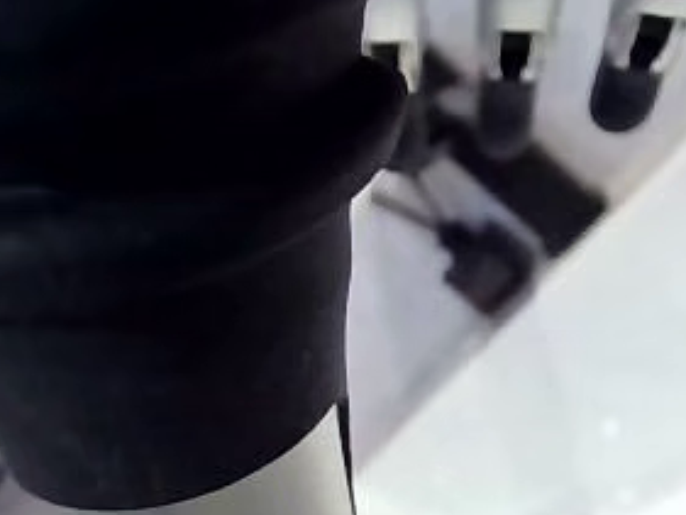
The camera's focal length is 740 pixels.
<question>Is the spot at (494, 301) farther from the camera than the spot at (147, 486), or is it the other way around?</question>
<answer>spot at (494, 301)</answer>
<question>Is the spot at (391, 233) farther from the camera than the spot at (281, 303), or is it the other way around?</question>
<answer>spot at (391, 233)</answer>
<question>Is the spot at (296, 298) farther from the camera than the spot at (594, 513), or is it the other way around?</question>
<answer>spot at (594, 513)</answer>
